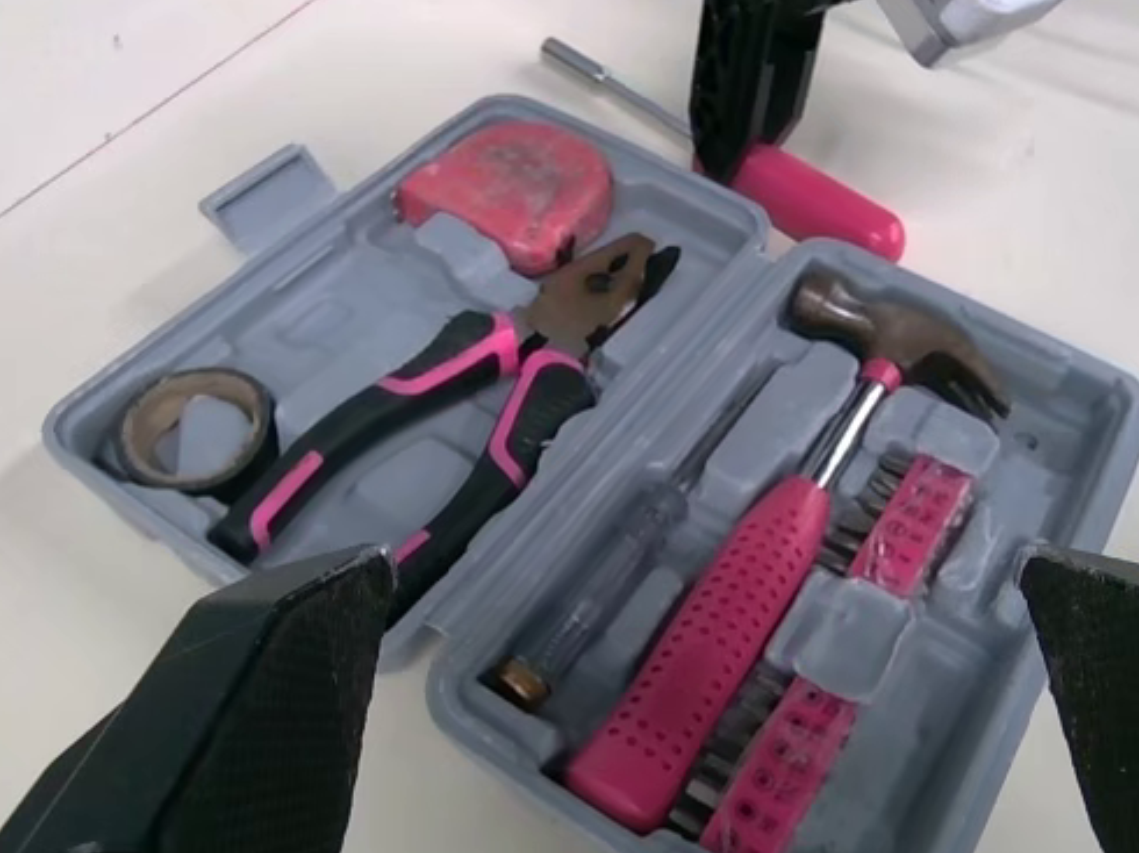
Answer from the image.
Estimate the distance from the camera to the tape roll. (Unit: millimeters) A rough figure will do. Tell me briefly.
=> The depth is 247 millimeters.
Does the tape measure measure less than 31 millimeters from side to side?
=> no
which is deeper the tape measure or the pink bit rack
Tell me briefly.
=> Looks like the tape measure.
